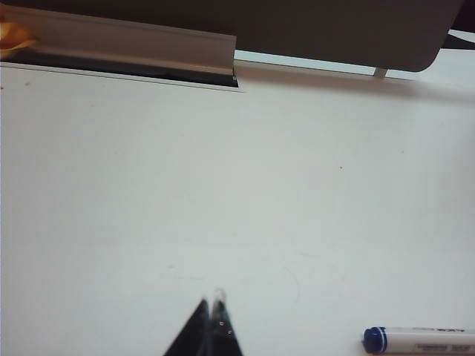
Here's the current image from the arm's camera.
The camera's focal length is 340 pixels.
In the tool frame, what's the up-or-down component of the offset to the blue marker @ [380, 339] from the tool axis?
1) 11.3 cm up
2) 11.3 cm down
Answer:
2)
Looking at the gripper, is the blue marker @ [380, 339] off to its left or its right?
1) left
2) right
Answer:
2)
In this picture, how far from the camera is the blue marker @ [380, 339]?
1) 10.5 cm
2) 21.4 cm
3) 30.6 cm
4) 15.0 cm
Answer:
2)
